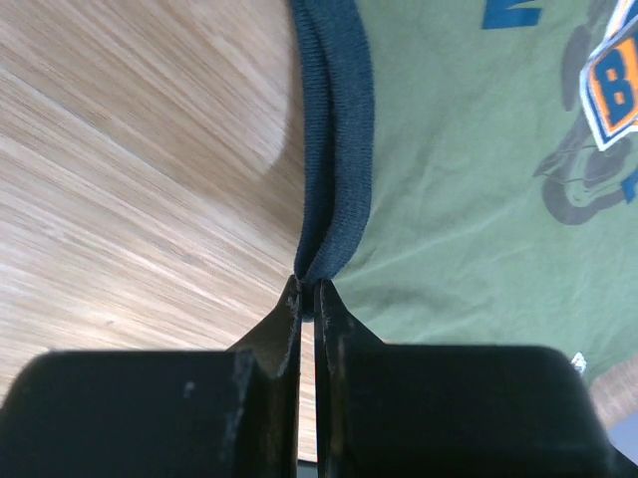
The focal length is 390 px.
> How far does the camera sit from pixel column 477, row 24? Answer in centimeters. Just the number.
14.9
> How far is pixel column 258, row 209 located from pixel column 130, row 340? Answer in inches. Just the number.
3.4
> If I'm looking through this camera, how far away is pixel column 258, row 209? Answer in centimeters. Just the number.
16.3
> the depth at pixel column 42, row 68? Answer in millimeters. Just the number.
111
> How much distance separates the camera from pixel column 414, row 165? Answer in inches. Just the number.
7.1
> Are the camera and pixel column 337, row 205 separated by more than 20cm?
No.
